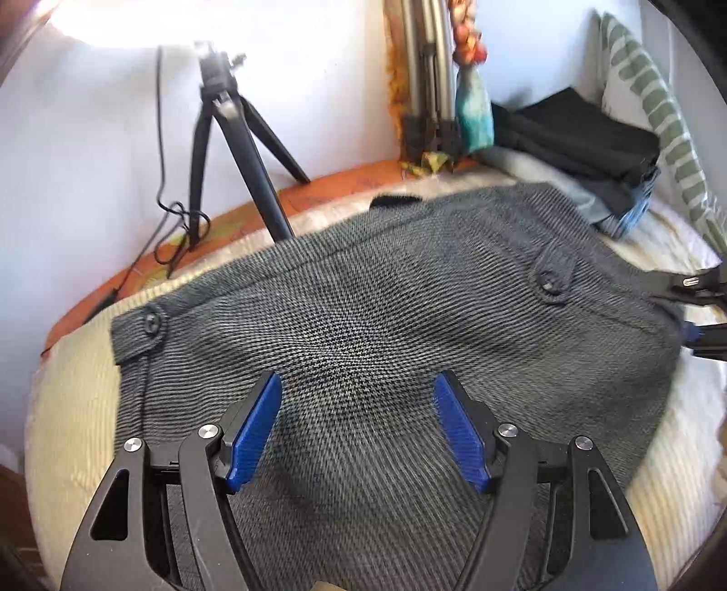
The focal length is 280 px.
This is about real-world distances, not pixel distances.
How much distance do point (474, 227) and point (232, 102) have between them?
0.675 feet

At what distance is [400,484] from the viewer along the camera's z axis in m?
0.098

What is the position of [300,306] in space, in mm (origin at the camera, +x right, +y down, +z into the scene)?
(-34, 3, 153)

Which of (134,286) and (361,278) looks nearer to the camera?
(361,278)

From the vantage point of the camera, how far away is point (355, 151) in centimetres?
30.6

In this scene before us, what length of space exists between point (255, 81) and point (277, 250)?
19.1 centimetres

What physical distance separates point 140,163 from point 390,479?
34.9 cm

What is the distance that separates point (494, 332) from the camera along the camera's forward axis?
0.453 ft

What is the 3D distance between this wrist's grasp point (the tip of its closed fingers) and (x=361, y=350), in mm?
12

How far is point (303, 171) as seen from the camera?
0.296 meters

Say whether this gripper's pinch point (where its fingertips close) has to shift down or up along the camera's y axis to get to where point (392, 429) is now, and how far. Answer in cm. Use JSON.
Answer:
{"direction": "down", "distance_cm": 2.4}

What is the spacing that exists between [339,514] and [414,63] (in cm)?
37.1

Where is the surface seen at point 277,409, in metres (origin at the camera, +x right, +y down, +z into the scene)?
(-0.034, 0.045, 0.105)

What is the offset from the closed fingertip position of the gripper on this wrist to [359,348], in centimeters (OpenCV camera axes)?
(0.0, -1.0, 0.8)

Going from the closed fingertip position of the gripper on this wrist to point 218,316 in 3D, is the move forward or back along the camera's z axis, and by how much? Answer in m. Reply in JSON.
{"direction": "forward", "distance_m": 0.021}

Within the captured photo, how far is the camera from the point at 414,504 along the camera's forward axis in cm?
9.1

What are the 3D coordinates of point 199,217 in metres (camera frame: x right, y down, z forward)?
(-0.162, -0.083, 0.239)

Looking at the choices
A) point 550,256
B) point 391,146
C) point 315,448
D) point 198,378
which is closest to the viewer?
point 315,448

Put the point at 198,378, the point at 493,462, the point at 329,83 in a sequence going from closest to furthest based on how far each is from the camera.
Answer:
the point at 493,462
the point at 198,378
the point at 329,83

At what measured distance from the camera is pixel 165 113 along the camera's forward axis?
0.181 metres

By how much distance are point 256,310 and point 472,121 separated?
27.7 cm

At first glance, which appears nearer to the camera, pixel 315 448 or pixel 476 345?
pixel 315 448

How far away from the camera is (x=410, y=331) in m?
0.142

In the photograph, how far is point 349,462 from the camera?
10.6 centimetres

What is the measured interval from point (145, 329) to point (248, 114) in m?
0.197

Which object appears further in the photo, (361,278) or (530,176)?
(530,176)

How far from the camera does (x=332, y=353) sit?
136 millimetres
